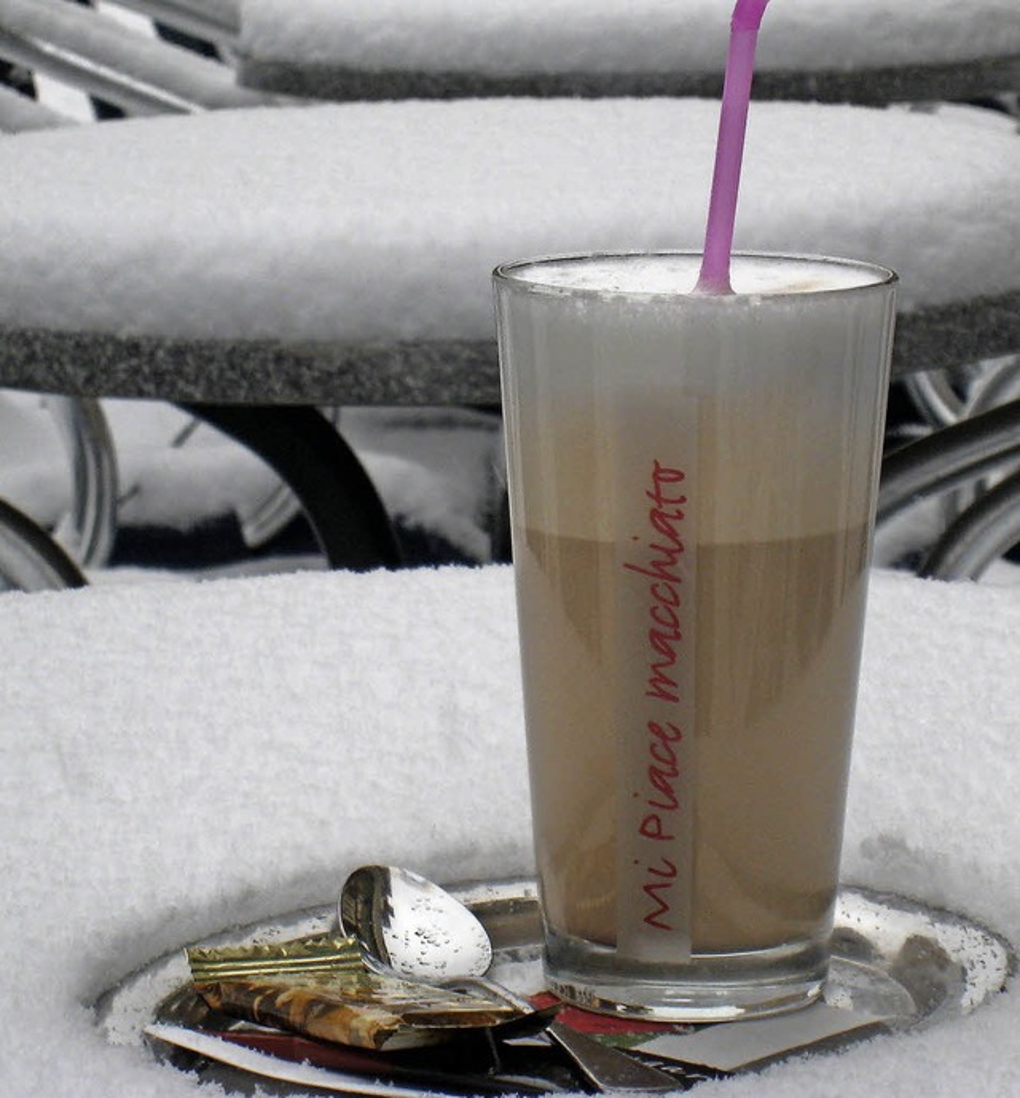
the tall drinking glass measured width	6.8cm
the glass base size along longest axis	5.6cm
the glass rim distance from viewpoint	54.0cm
